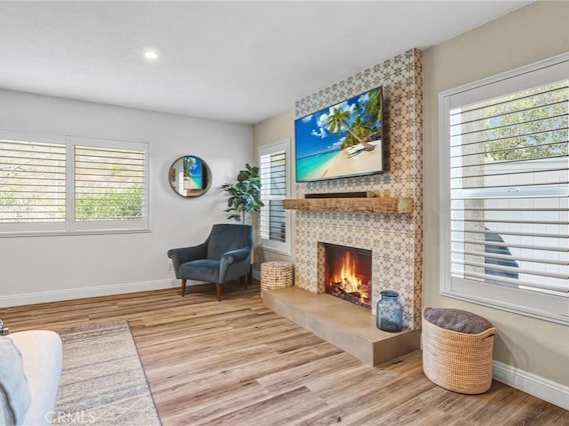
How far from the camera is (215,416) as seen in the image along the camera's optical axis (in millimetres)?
1913

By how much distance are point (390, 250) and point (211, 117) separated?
333cm

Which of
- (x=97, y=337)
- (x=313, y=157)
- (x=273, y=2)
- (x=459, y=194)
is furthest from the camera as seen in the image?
(x=313, y=157)

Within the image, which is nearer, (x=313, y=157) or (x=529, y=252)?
(x=529, y=252)

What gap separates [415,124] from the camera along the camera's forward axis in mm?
2737

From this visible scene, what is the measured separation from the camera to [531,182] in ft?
7.03

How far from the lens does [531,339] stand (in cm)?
216

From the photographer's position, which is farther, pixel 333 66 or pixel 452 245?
pixel 333 66

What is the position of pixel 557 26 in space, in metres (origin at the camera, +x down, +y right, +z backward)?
(-1.12, 1.63, -2.03)

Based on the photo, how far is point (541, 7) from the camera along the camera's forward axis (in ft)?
6.85

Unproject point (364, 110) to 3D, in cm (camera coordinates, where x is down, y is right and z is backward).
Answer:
(-93, 72, -304)

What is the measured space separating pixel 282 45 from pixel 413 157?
54.7 inches

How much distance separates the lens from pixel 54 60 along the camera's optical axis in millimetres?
2975

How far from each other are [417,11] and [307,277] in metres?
2.82

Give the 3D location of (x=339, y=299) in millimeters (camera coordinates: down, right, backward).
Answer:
(923, 580, -3586)

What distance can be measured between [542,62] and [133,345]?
3599 mm

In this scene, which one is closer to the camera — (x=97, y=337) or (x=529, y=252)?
(x=529, y=252)

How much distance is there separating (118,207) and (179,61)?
91.2 inches

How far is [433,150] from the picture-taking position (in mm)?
2698

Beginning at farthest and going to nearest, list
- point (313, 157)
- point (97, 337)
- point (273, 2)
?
point (313, 157), point (97, 337), point (273, 2)

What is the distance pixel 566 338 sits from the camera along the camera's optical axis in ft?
6.60

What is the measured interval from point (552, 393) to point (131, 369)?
2762 mm

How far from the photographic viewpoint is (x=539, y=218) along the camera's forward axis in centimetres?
210
